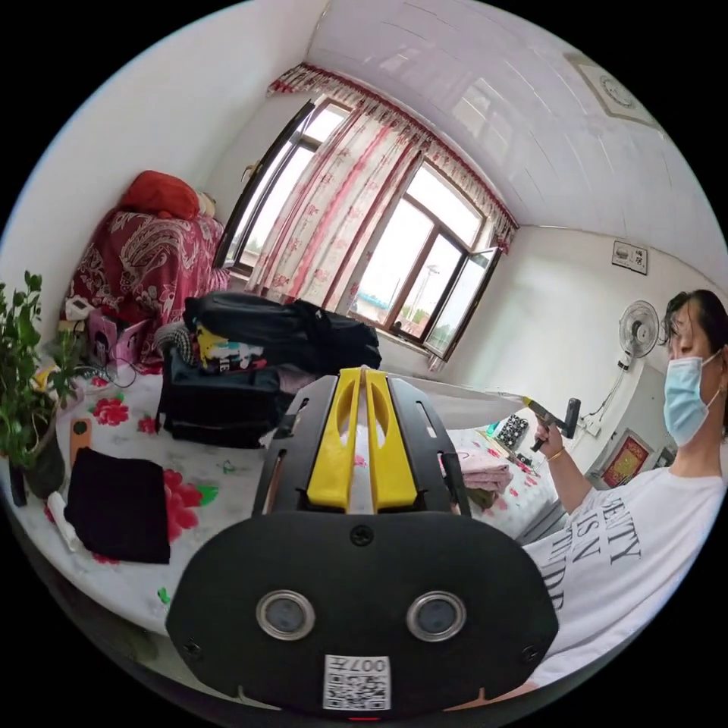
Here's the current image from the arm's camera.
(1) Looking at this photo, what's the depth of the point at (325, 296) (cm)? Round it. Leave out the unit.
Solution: 204
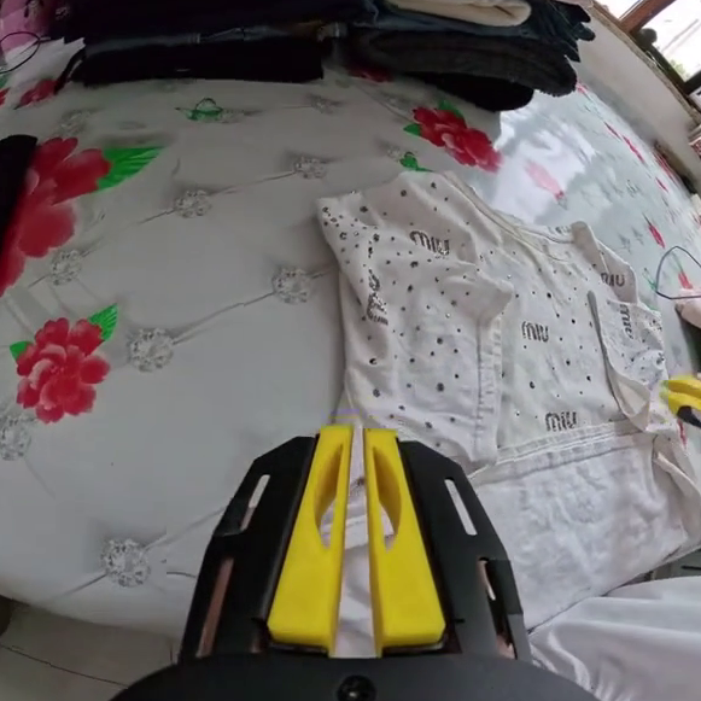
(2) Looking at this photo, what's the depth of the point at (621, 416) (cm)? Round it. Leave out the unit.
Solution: 36
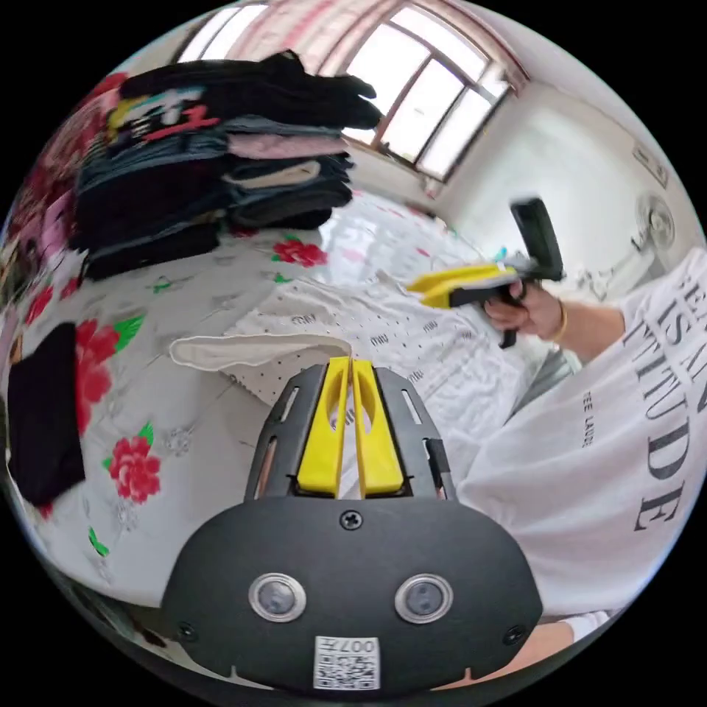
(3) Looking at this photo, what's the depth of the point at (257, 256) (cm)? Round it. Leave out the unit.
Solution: 44
